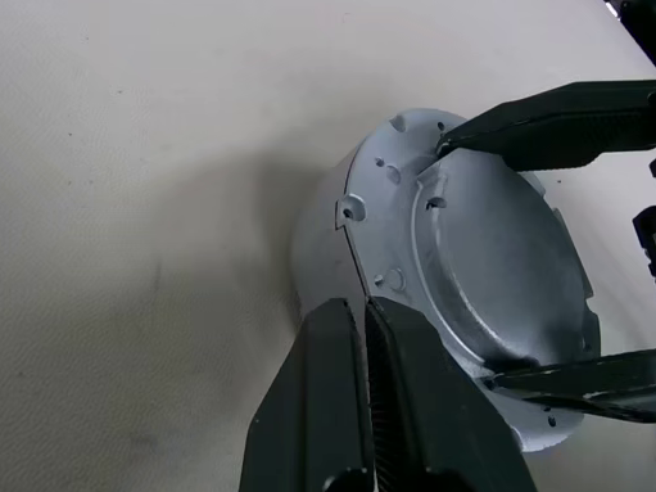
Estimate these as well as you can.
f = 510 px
The picture puts the surface at [336, 193] at a depth of 127 millimeters.
The surface at [180, 474] lies at roughly 98 millimeters from the camera.
In this image, the depth of the surface at [528, 198] is roughly 151 millimeters.
The surface at [312, 389] appears at a camera distance of 67 millimeters.
The depth of the surface at [295, 361] is 75 millimeters.
Between the surface at [136, 373] and the surface at [557, 342], the one that comes first in depth is the surface at [136, 373].
